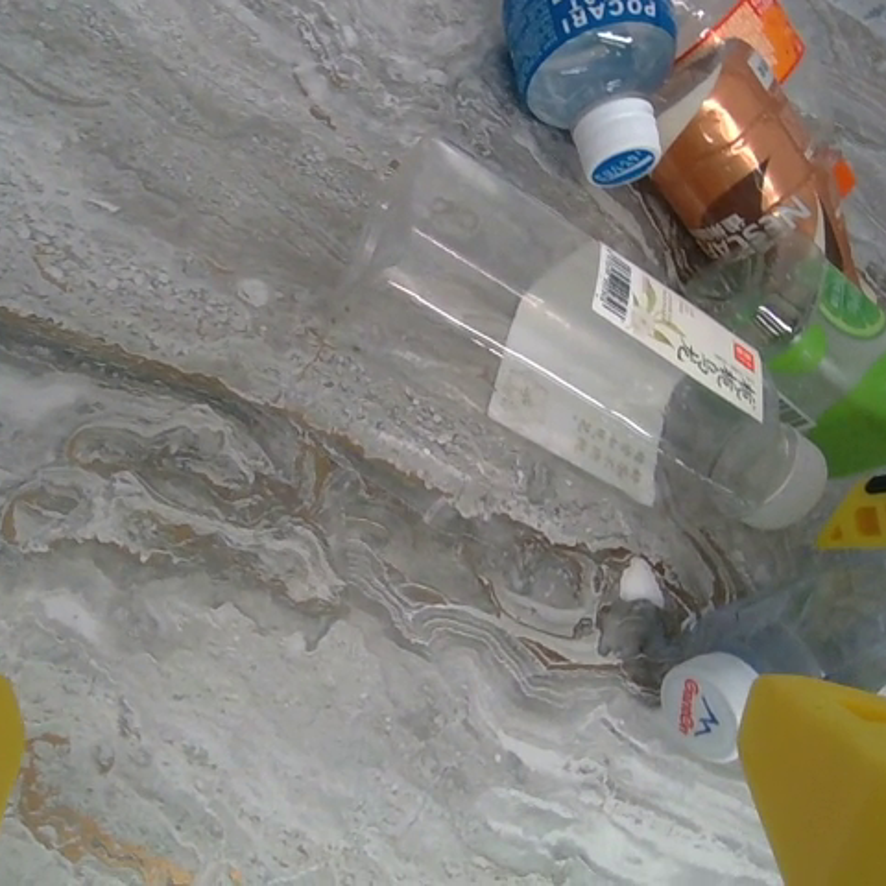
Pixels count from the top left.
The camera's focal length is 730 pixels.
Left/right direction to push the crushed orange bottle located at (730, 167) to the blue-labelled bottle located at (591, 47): left.
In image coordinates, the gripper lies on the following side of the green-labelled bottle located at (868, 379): left.
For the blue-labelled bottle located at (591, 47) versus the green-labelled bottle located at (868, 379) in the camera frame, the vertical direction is up.
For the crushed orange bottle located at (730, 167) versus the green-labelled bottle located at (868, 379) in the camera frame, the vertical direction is up.
